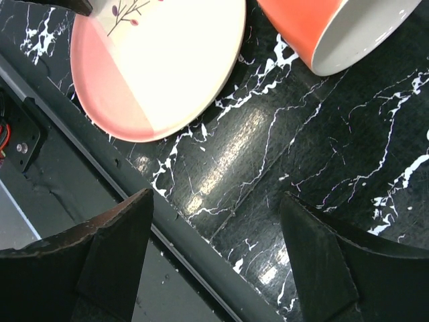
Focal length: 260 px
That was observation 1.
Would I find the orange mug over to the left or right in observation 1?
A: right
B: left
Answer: A
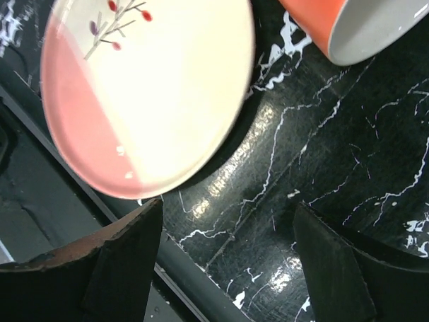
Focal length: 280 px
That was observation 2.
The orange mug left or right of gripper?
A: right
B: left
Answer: A
